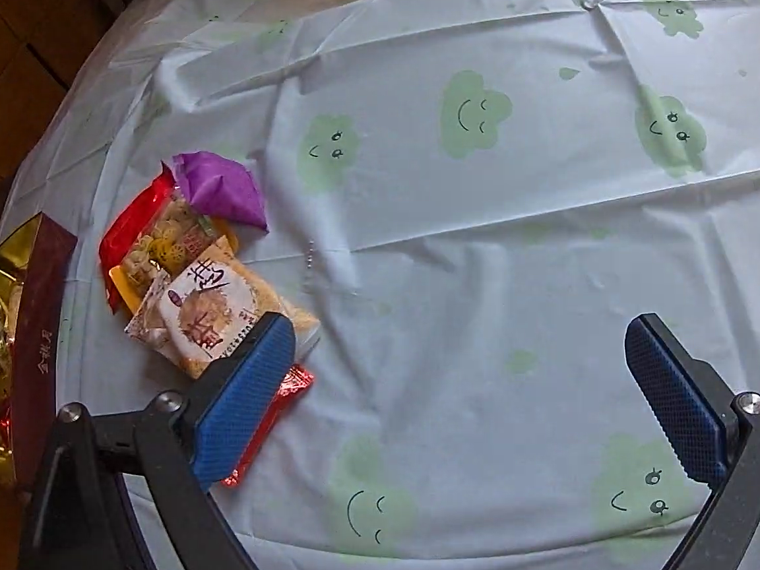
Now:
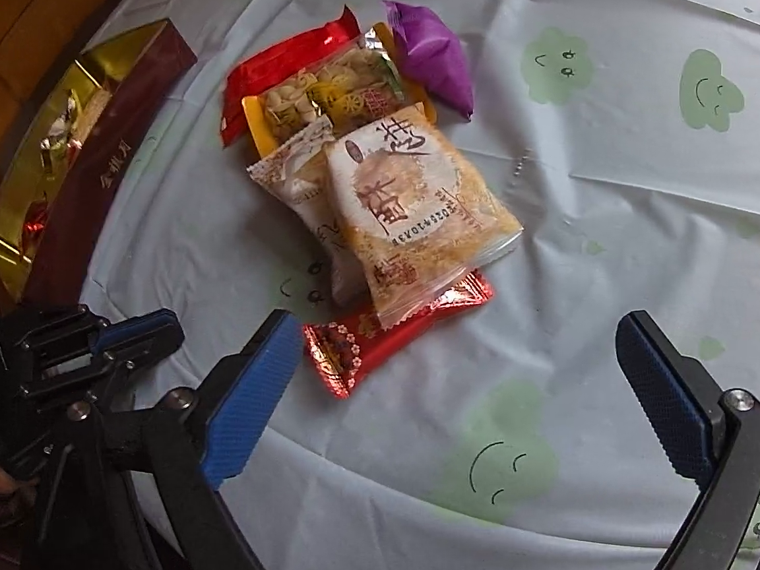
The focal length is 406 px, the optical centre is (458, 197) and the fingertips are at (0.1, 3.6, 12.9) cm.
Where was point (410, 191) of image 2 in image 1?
[220, 318]
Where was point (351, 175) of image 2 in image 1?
[176, 318]
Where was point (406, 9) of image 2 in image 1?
[188, 158]
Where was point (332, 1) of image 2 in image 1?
[154, 157]
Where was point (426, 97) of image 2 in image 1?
[229, 227]
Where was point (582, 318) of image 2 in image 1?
[390, 372]
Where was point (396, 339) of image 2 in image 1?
[255, 432]
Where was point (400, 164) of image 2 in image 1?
[209, 298]
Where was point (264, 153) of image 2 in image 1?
[134, 312]
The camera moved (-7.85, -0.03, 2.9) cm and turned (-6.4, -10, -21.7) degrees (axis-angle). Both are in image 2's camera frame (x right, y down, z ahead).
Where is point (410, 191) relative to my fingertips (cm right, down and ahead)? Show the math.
In image 1: (220, 318)
Lens distortion: too large to triangulate
Depth: about 16.6 cm
Right of the camera = (x - centre x) * depth / focal length = (410 - 458) * 16.6 / 406 = -2.0 cm
Down from the camera = (y - centre y) * depth / focal length = (191 - 197) * 16.6 / 406 = -0.2 cm
From the fingertips = (right, down, depth) - fingertips = (-2.0, -0.2, 16.6) - (0.1, 3.6, 12.9) = (-2.1, -3.8, 3.7) cm
Between the fingers? no
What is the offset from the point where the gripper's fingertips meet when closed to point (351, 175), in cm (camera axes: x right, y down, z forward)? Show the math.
In image 1: (176, 318)
Lens distortion: too large to triangulate
Depth: about 16.2 cm
Right of the camera = (x - centre x) * depth / focal length = (351 - 458) * 16.2 / 406 = -4.3 cm
Down from the camera = (y - centre y) * depth / focal length = (175 - 197) * 16.2 / 406 = -0.9 cm
From the fingertips = (right, down, depth) - fingertips = (-4.3, -0.9, 16.2) - (0.1, 3.6, 12.9) = (-4.4, -4.5, 3.3) cm
Between the fingers? no
